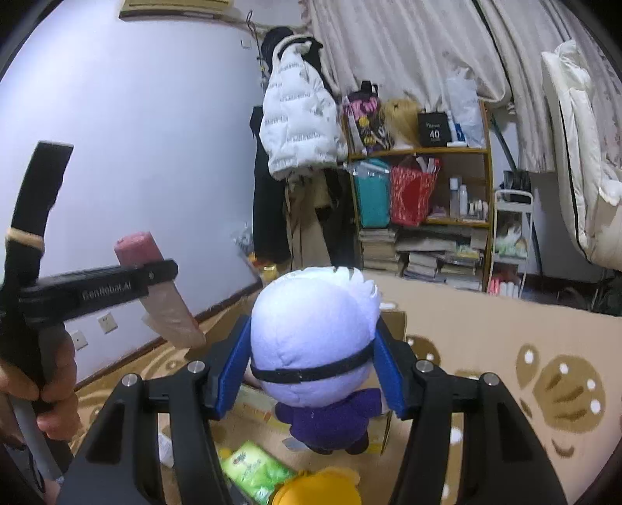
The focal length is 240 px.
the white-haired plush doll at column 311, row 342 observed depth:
3.5 inches
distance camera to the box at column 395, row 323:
10.8 inches
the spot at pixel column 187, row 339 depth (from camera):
8.5 inches
